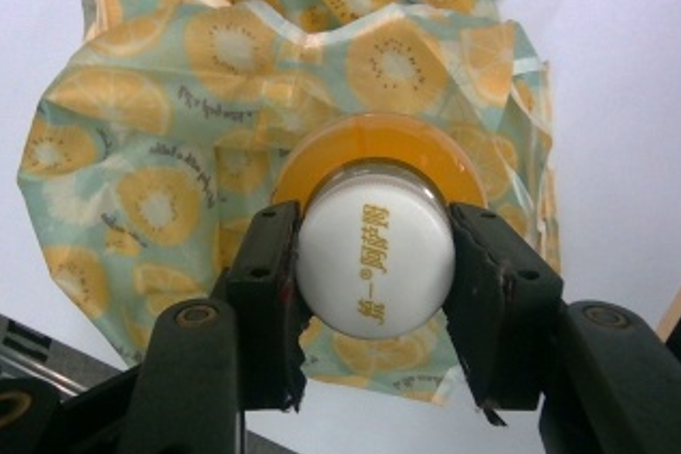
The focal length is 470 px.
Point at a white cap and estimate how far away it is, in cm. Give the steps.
Location: (377, 246)
Edges: (375, 166), (375, 336)
Span in pixels = 336 − 166 = 170 px
Actual span ≈ 3.5 cm
Distance from the camera = focal length × actual span / span in pixels = 470 × 3.5 / 170 = 9.7 cm
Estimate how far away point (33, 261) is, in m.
0.351
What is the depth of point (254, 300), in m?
0.077
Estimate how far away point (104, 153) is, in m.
0.247
